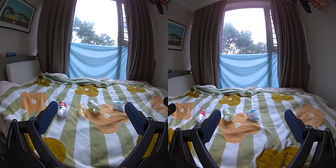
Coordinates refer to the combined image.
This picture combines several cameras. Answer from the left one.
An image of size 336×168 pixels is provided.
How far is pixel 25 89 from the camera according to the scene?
59.7 centimetres

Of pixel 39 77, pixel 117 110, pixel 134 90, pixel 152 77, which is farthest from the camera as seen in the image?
pixel 152 77

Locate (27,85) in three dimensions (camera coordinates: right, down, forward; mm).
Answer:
(-592, 28, 687)

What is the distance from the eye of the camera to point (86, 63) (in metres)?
1.34

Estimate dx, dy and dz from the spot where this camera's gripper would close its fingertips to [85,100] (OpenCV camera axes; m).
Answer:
(-0.005, 0.113, 0.539)

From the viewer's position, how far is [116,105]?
0.53 meters

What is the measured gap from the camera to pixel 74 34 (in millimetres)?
1224

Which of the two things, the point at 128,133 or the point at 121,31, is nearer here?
the point at 128,133

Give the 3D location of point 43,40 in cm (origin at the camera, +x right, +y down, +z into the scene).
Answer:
(-69.2, -71.1, 106.2)

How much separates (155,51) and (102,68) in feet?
3.56

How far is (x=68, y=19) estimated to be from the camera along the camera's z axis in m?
0.95

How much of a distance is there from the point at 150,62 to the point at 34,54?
82.60 inches

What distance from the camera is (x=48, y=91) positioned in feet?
2.37

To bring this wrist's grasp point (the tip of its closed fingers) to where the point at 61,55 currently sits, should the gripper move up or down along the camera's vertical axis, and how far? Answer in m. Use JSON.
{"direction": "up", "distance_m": 0.446}

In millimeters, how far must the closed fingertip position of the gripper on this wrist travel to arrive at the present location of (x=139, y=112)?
79

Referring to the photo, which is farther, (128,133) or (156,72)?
(156,72)

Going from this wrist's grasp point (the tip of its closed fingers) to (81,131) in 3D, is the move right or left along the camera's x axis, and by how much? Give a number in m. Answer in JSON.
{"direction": "left", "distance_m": 0.029}

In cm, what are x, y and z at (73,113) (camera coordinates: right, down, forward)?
(-7.5, 19.9, 51.2)

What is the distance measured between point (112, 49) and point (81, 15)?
2.917ft

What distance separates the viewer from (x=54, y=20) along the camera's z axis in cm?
94.2

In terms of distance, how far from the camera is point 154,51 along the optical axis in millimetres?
921

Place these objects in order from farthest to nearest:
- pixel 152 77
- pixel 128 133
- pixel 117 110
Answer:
pixel 152 77 > pixel 117 110 > pixel 128 133

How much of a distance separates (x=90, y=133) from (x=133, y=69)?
4.018ft

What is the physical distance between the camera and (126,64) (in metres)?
1.28

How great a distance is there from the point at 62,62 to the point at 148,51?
152.3 cm

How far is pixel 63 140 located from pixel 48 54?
1237 mm

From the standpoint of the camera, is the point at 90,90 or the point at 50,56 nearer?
the point at 90,90
